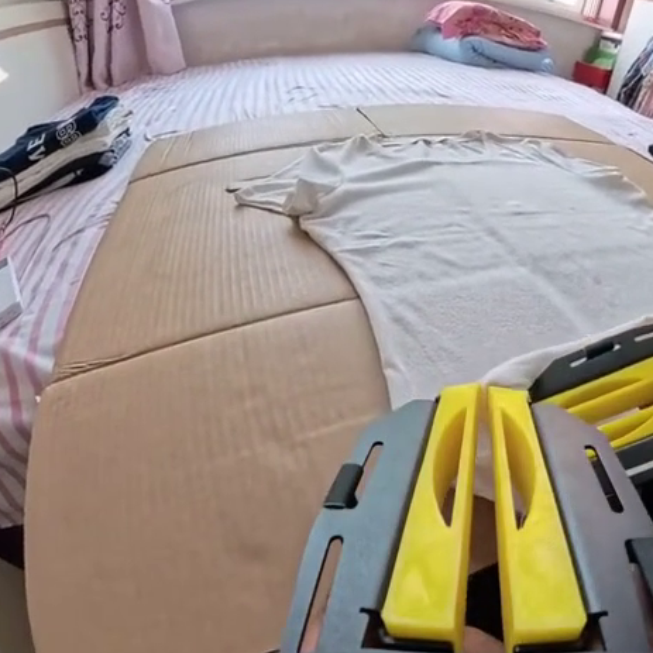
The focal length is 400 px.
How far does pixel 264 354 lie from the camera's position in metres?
0.400

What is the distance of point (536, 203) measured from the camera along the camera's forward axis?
0.605 m

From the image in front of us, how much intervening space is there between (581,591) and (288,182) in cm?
72.7

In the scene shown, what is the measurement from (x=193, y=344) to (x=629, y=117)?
82.43 inches

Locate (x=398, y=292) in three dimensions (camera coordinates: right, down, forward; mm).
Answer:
(78, -38, 440)

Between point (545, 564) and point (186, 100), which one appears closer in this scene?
point (545, 564)

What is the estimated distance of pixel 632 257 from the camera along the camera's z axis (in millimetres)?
482

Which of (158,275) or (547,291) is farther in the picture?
(158,275)

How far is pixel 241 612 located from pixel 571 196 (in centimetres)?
79.2

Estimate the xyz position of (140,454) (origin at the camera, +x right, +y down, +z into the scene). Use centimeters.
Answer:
(-17.1, 10.3, 33.6)

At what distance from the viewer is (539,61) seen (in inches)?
82.13

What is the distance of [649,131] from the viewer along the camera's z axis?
4.109ft

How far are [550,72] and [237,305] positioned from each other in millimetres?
2882

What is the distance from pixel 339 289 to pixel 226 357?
14.5cm

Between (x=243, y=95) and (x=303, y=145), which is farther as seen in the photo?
(x=243, y=95)

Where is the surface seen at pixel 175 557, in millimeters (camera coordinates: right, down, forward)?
(-125, 161, 266)

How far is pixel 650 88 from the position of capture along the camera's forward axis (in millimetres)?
1832

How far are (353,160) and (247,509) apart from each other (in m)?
0.670

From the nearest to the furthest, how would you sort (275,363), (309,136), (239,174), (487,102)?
(275,363), (239,174), (309,136), (487,102)

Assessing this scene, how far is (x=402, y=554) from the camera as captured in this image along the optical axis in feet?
0.221

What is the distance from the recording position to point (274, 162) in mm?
801

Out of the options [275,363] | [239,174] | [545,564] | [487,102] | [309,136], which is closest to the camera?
[545,564]

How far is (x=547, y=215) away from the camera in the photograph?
57.7 cm
